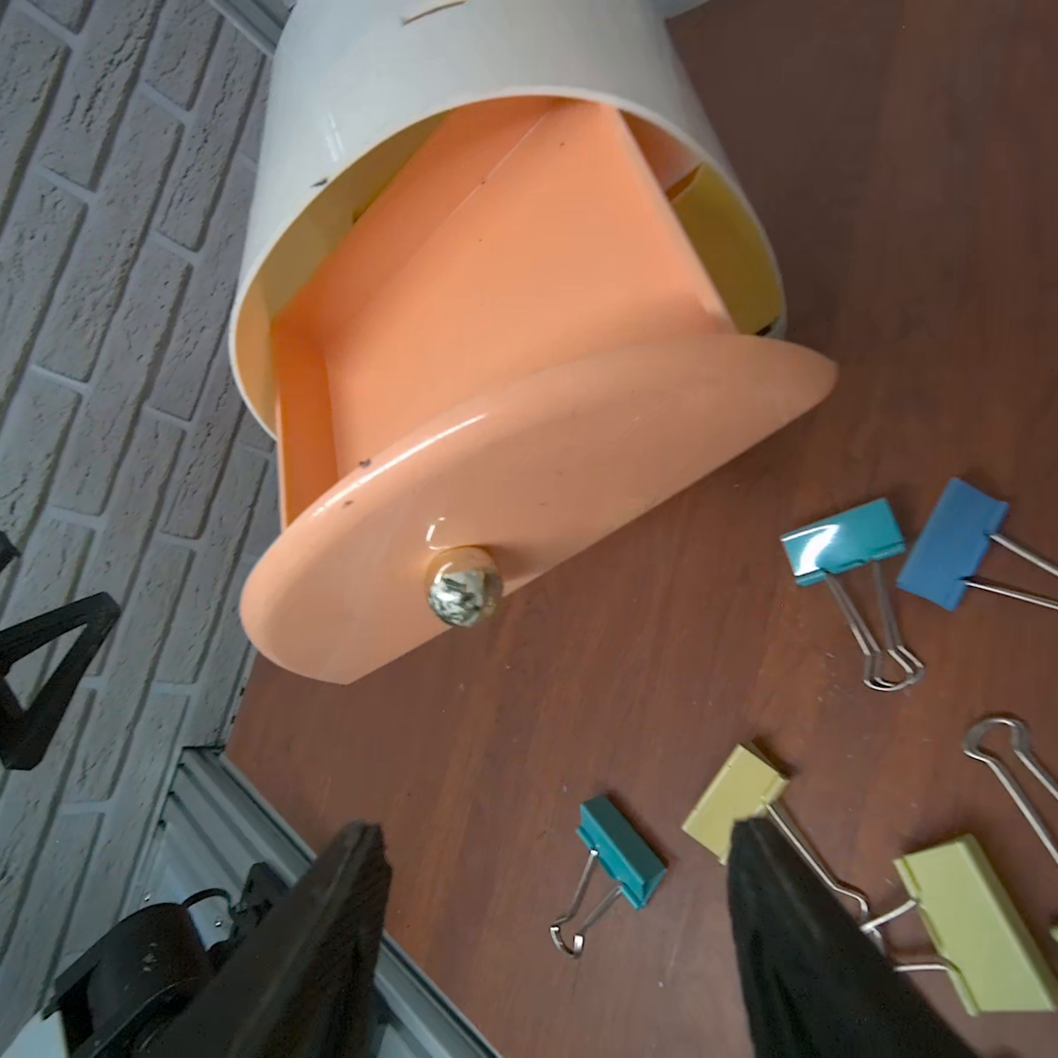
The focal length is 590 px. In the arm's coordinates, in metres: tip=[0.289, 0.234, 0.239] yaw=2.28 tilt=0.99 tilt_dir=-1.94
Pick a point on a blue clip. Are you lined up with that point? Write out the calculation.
Blue clip: at (966, 519)
Spot straight below the gripper: (864, 799)
Gap right in the image ≈ 0.062 m
Gap up in the image ≈ 0.109 m
Image right, in the arm's axes = (cos(yaw), sin(yaw)) = (cos(2.28), sin(2.28)) = (-0.651, 0.759)
Image up, in the arm's axes = (-sin(yaw), cos(yaw)) = (-0.759, -0.651)
Move = gap right · image right + gap up · image up = 0.062 · (-0.651, 0.759) + 0.109 · (-0.759, -0.651) = (-0.123, -0.024) m
Goal = tip + move = (0.289, 0.234) + (-0.123, -0.024) = (0.166, 0.210) m
Length of the move = √((-0.123)² + (-0.024)²) = 0.125 m
Lined up (within 0.02 m)? 0.125 ≥ 0.02, so no
